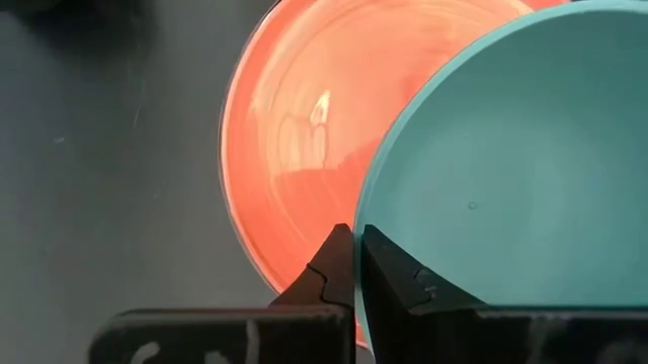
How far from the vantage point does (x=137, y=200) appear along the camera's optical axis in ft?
0.771

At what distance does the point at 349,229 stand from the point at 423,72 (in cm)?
17.1

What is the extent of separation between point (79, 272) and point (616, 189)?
315mm

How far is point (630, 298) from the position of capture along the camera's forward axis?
12.6 cm

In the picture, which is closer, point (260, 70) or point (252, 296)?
point (260, 70)

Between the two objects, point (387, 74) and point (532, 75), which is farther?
point (387, 74)

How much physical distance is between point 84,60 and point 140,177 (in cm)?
9.5

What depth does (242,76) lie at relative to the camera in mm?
215

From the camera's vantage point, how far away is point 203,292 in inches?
9.24

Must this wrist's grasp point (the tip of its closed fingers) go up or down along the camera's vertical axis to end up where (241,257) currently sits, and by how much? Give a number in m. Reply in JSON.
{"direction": "down", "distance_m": 0.033}

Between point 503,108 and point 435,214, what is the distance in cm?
4.6

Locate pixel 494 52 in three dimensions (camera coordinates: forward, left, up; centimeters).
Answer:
(10.0, -5.2, 4.1)

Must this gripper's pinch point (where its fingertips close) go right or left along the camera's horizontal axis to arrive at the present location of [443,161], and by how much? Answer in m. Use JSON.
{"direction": "right", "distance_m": 0.034}

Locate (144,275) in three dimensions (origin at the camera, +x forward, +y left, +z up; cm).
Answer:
(23.4, 13.1, -6.5)

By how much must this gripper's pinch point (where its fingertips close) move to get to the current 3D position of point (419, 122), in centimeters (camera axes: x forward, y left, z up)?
(0.1, -2.1, 4.0)

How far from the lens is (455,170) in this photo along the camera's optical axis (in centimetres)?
12.6

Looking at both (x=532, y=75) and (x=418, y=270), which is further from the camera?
(x=532, y=75)

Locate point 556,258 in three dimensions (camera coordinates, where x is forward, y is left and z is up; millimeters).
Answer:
(134, -95, -30)

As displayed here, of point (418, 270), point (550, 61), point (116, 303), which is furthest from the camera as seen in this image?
point (116, 303)

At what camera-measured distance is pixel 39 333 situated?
23.1 cm

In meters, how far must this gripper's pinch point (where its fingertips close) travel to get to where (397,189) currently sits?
0.026

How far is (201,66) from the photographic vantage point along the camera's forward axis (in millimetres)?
238

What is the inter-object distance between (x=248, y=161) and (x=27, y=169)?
0.166 meters

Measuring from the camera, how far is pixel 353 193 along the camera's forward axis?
0.228 meters

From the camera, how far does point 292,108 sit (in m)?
0.220

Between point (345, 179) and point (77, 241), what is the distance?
19.8 centimetres

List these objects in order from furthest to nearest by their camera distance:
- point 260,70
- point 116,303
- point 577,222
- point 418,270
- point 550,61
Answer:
point 116,303
point 260,70
point 577,222
point 550,61
point 418,270
